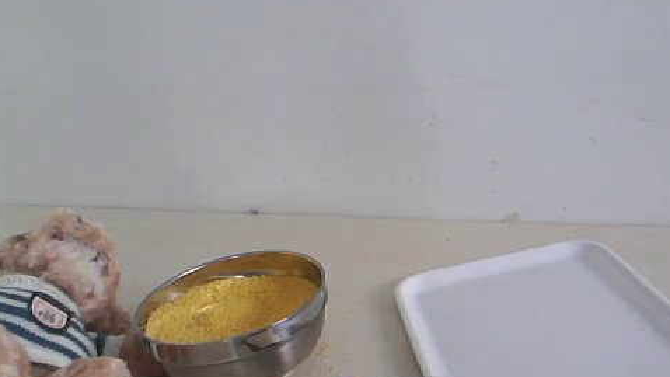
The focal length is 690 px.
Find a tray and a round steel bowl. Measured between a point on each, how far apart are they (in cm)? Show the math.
Tray: at (571, 362), depth ≈ 48.9 cm
Round steel bowl: at (241, 365), depth ≈ 46.2 cm
Gap across the image ≈ 22.6 cm
Depth gap = 48.9 - 46.2 = 2.7 cm
Straight-line distance = sqrt(gap across the image^2 + depth gap^2) = sqrt(22.6^2 + 2.7^2) = 22.8 cm
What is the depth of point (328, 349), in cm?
54.9
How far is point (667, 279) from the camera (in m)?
0.57
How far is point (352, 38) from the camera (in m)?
0.68
